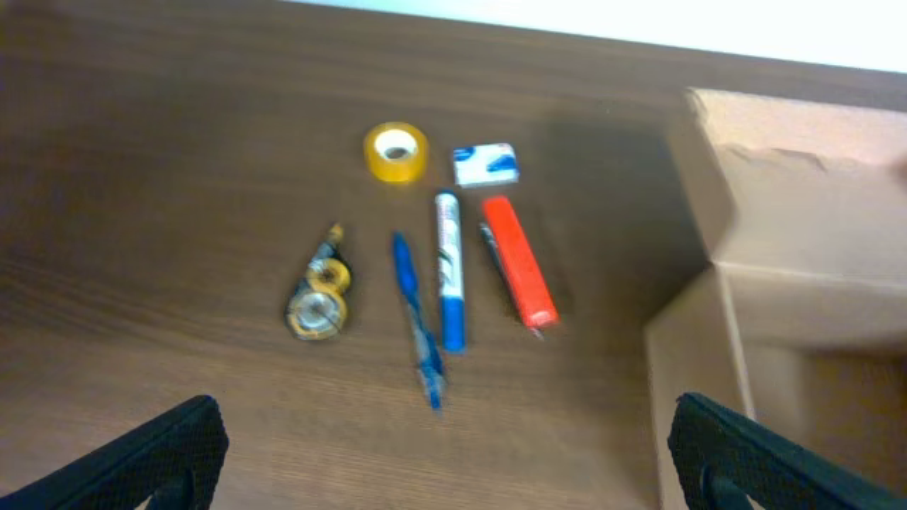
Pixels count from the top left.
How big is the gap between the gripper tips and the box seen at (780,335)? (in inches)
13.1 inches
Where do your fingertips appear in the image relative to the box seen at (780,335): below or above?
below
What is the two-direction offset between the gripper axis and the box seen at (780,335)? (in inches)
9.3 inches right; 4.9 inches down
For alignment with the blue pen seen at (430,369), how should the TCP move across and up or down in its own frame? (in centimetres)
1.6 centimetres left; 13.8 centimetres down
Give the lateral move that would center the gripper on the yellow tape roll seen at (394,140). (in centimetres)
5.3 centimetres left
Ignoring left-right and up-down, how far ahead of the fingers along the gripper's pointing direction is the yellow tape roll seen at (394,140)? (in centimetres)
34.4 centimetres
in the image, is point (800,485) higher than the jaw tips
no
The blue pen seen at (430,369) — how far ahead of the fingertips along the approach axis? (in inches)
7.2 inches
